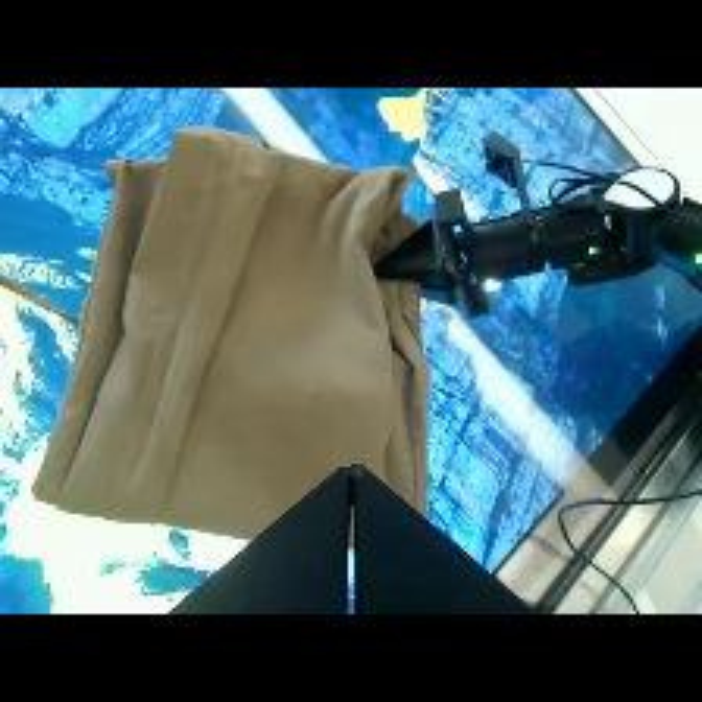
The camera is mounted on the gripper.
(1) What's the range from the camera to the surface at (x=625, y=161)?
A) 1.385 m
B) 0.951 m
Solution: B
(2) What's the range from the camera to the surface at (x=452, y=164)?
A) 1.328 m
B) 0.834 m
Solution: B
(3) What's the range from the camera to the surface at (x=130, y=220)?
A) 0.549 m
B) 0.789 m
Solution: A
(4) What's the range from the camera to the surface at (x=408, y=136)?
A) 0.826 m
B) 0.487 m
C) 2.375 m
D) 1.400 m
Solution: A
